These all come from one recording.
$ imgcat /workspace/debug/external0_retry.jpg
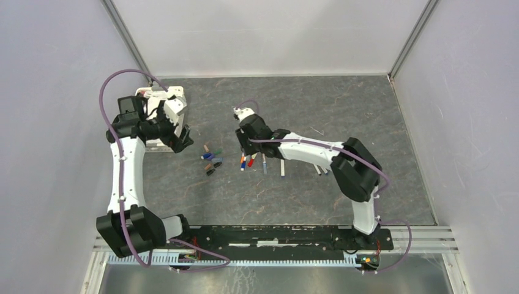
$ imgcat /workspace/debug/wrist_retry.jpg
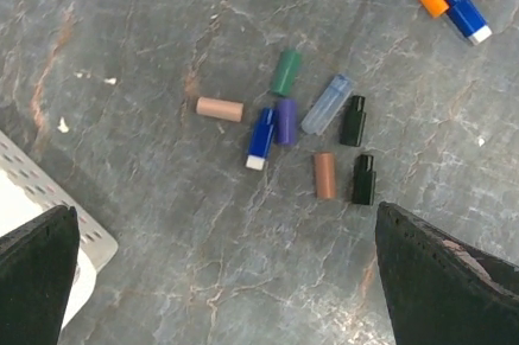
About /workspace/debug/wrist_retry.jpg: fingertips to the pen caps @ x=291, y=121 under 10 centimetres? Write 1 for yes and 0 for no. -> 0
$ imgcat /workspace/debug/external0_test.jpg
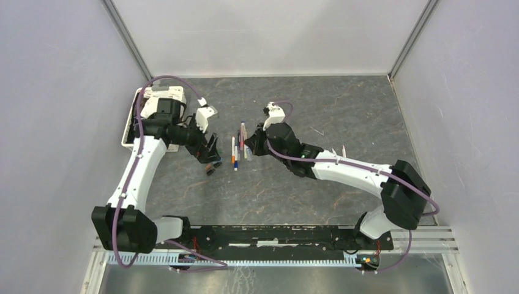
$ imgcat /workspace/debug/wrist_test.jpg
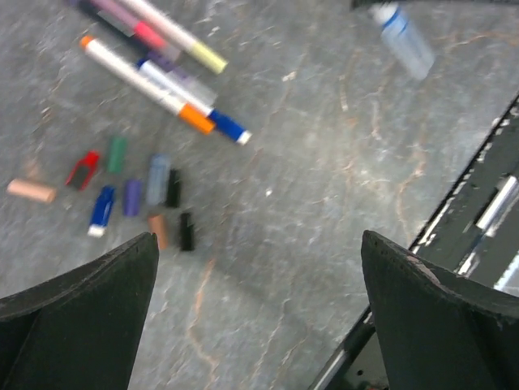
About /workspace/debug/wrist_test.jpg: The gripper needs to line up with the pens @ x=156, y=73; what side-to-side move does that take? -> Left 8.5 centimetres
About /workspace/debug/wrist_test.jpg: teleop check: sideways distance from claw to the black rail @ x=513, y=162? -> Right 28.4 centimetres
